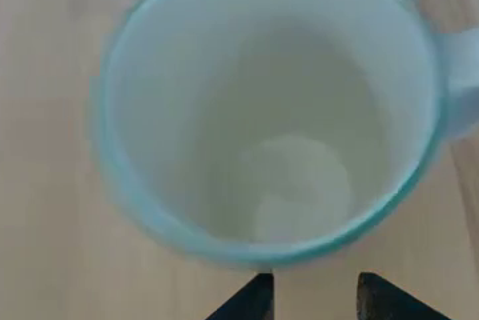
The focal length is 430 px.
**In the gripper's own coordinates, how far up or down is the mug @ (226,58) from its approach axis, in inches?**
Move the gripper 2.2 inches up.

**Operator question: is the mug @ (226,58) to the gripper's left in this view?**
Yes.

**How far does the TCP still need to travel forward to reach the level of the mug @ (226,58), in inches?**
1.4 inches more.

